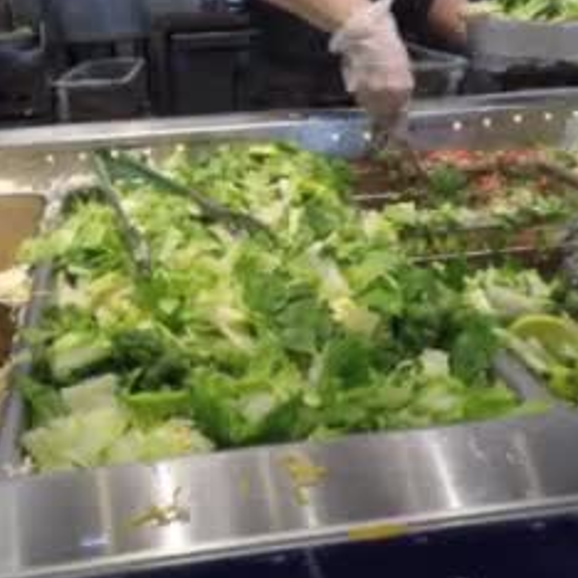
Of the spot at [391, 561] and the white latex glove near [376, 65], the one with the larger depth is the white latex glove near [376, 65].
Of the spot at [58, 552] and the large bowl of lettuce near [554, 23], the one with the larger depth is the large bowl of lettuce near [554, 23].
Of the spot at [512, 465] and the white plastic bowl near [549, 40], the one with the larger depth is the white plastic bowl near [549, 40].
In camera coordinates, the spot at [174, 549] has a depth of 40.8 centimetres.
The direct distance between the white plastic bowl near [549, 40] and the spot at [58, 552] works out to 89.2 centimetres.
